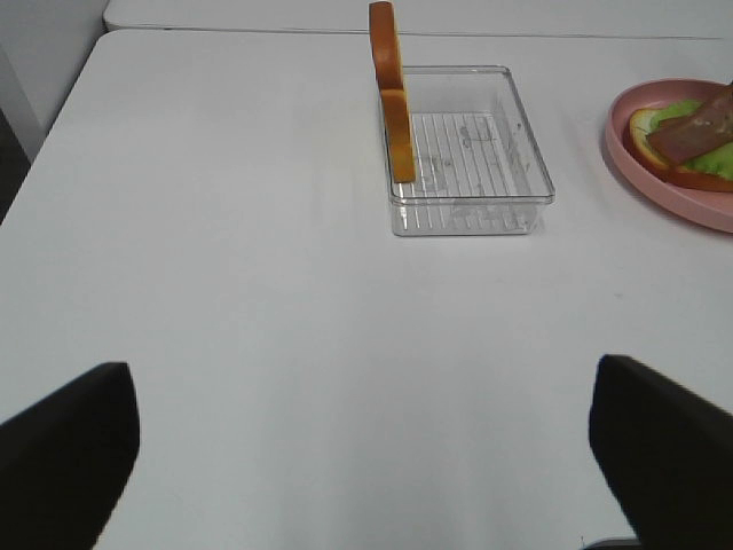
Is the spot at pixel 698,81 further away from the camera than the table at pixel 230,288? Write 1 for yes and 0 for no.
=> 1
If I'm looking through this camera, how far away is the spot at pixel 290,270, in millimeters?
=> From the lens, the spot at pixel 290,270 is about 454 mm away.
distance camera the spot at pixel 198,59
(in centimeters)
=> From where the picture was taken, the spot at pixel 198,59 is about 64.7 cm away.
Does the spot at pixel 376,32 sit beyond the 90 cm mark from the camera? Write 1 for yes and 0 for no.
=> 0
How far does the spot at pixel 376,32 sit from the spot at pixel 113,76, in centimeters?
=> The 3D distance between the spot at pixel 113,76 and the spot at pixel 376,32 comes to 32.1 cm.
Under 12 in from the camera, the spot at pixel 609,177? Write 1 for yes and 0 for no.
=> 0
